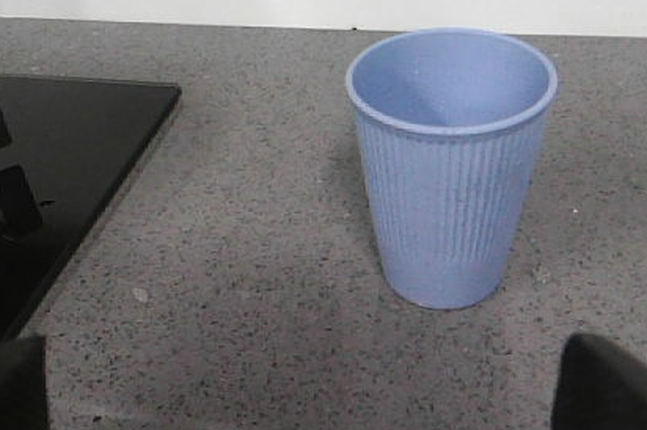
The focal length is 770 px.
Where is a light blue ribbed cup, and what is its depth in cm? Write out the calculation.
Location: (451, 101)
Opposite edges: (395, 290), (465, 29)
Size in the image = sqrt((465 - 395)^2 + (290 - 29)^2) = 270 px
True size ≈ 12.0 cm
Depth = focal length * true size / size in the image = 770 * 12.0 / 270 = 34.2 cm
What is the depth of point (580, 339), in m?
0.105
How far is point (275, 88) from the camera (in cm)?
51.7
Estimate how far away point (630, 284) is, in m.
0.353
